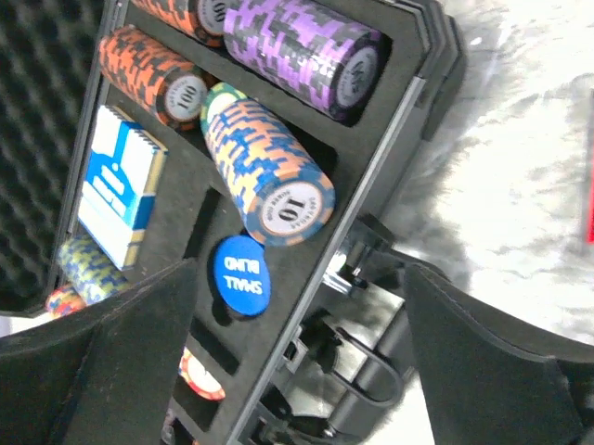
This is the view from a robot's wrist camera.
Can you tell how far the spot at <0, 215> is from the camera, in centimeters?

~33.5 cm

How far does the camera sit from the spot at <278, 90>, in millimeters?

~194 mm

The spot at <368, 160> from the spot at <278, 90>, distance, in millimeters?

~59 mm

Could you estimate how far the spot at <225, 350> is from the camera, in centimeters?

~24.9 cm

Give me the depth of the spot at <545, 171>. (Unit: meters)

~0.176 m

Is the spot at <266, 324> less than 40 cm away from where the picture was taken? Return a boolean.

true

